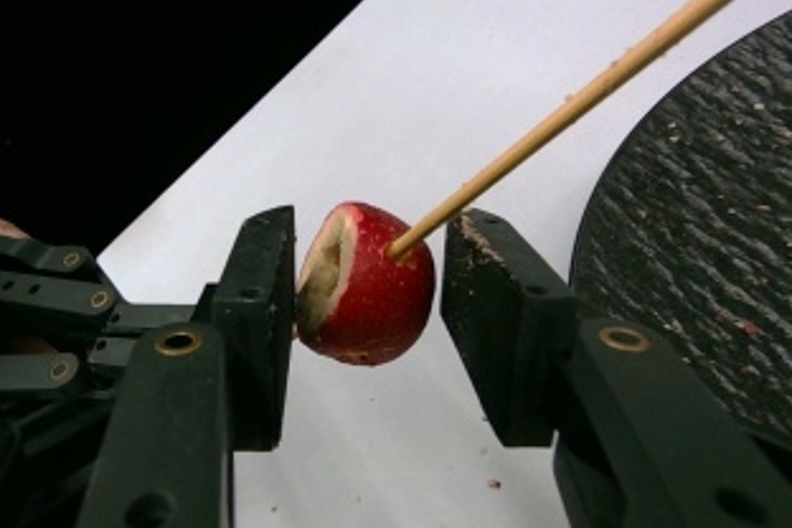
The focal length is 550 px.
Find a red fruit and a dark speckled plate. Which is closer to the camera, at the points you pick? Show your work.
Red fruit: at (366, 290), depth ≈ 8.5 cm
Dark speckled plate: at (724, 244), depth ≈ 15.2 cm
Comparison: 8.5 < 15.2
Closer: red fruit
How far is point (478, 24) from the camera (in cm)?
32.1
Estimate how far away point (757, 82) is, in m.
0.168
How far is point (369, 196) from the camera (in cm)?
28.5
